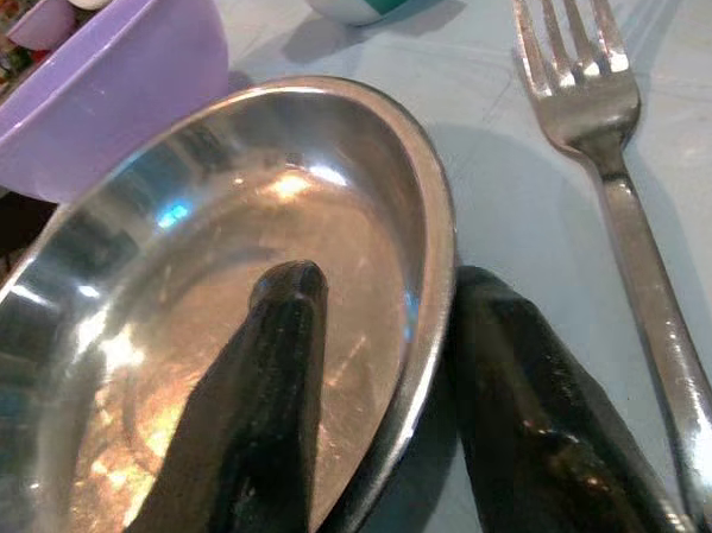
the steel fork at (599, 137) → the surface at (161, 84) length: 0.16 metres
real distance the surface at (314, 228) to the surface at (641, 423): 0.11 metres
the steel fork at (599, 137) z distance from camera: 0.11 metres
